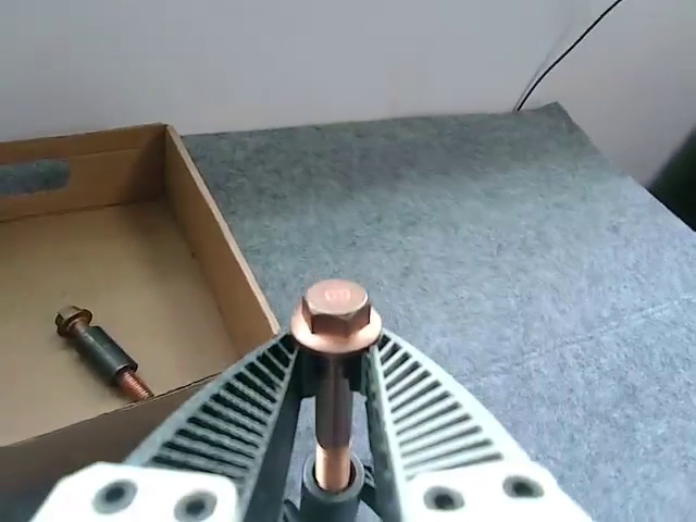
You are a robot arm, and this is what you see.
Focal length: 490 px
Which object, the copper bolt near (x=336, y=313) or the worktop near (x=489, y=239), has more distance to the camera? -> the worktop
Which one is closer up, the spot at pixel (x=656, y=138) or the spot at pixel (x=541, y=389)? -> the spot at pixel (x=541, y=389)
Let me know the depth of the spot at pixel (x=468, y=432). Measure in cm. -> 9.0 centimetres
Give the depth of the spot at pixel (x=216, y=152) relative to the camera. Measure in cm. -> 38.8 centimetres
